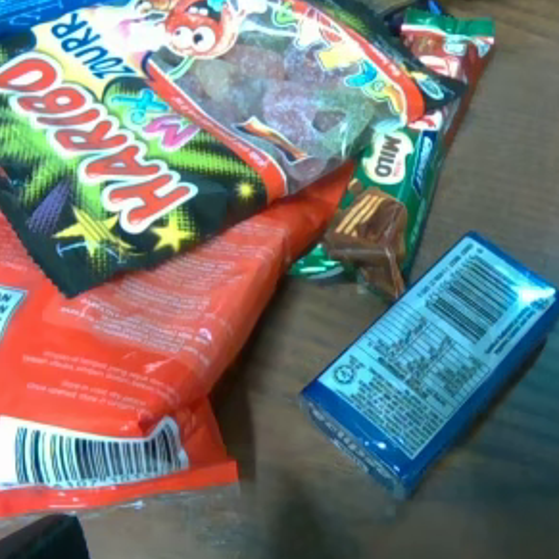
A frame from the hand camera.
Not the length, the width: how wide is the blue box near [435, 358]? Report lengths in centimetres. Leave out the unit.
4.0

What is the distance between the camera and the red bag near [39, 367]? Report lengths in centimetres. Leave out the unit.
14.5

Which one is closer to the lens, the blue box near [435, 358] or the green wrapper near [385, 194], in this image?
blue box

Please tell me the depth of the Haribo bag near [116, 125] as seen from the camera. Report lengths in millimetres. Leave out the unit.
197

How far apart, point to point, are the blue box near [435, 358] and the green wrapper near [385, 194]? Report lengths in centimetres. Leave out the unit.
6.2

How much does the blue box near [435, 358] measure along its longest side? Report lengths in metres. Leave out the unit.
0.077

